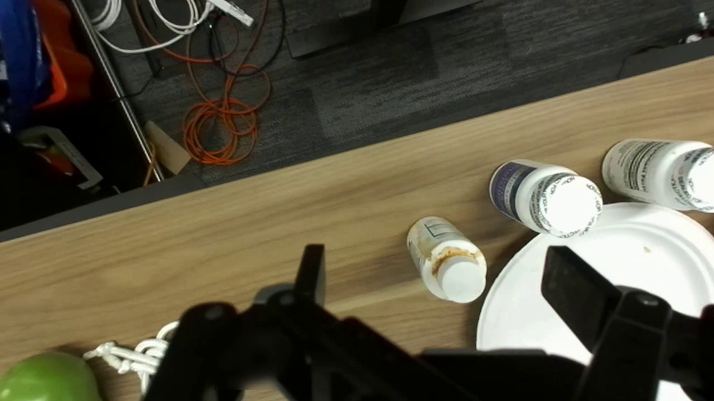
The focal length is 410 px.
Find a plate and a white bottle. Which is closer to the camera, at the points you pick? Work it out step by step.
Plate: pixel (648, 247), depth ≈ 32.7 cm
White bottle: pixel (449, 260), depth ≈ 25.2 cm
Comparison: 25.2 < 32.7
Closer: white bottle
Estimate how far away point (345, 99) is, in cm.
140.1
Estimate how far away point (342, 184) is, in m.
0.33
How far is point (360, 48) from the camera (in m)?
1.37
